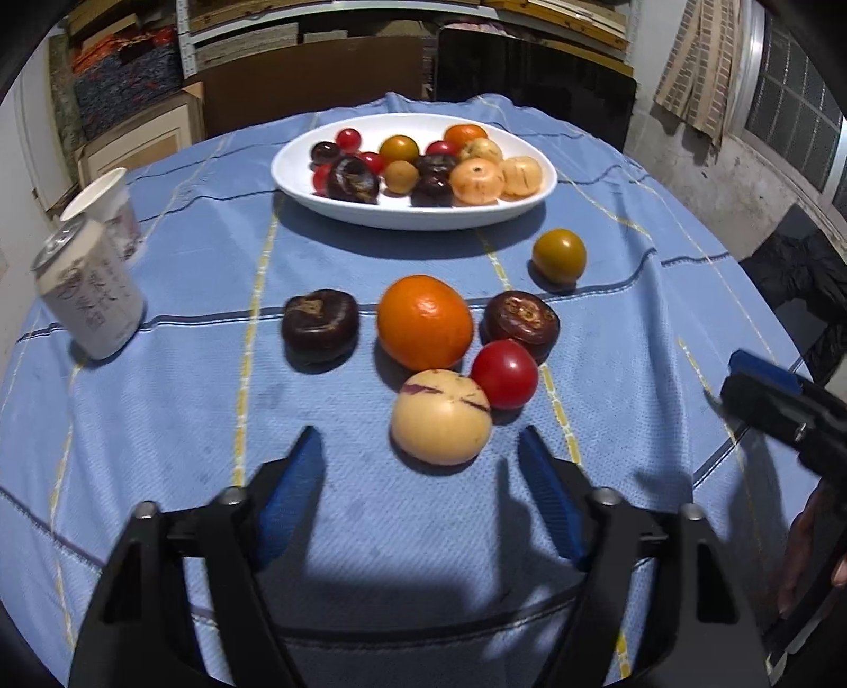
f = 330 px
Is the dark fruit seen at (318,321)'s width under 8 cm?
yes
Between the dark fruit seen at (318,321) and the white plate seen at (289,168), how far is it in centimeters? No need to be exact.
19 cm
Find the depth of the white plate. [centimeters] No need to be exact.
24 cm
